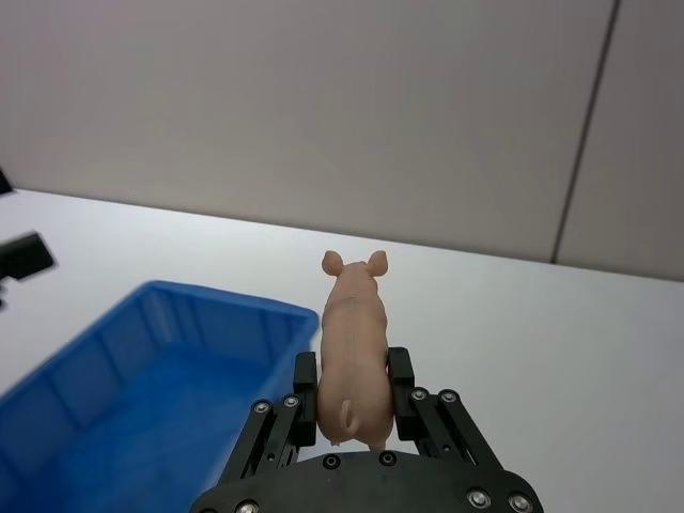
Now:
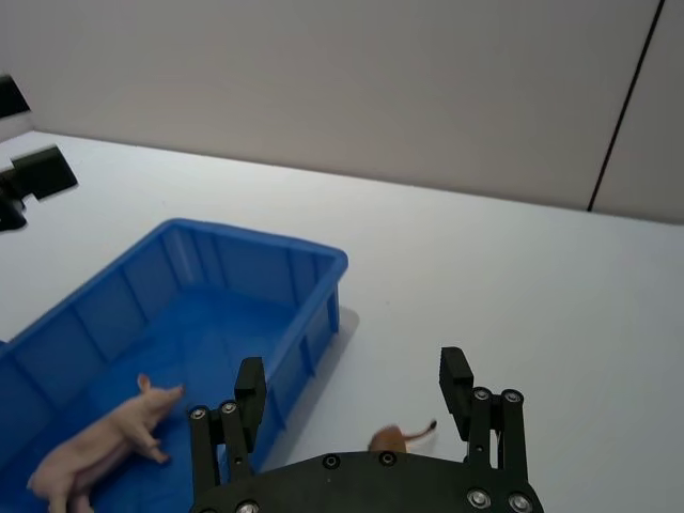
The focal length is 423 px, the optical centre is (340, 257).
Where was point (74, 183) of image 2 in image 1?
[52, 263]
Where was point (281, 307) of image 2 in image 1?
[257, 366]
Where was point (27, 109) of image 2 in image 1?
[10, 190]
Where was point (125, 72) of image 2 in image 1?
[111, 137]
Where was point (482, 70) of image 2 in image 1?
[444, 136]
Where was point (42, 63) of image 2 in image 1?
[31, 129]
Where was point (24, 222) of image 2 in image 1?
[5, 304]
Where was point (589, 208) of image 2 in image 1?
[553, 261]
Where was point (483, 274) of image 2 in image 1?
[453, 327]
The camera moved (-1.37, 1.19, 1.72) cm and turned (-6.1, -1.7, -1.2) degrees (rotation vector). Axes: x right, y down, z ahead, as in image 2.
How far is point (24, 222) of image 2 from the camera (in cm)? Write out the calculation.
Same point in image 1: (5, 304)
Lens distortion: small
With the camera's turn undone = (5, 304) rotated by (6.1, 1.7, 1.2) degrees = (26, 252)
Parallax in y = 252 - 222 = 30 px
Pixels from centre = 252 - 257 = -5 px
Depth = (focal length * move down - pixels from centre * move ahead) / parallax = (423 * 1.19 - (-5) * 1.72) / 30 = (503.37 - (-8.6)) / 30 = 511.97 / 30 = 17.1 cm
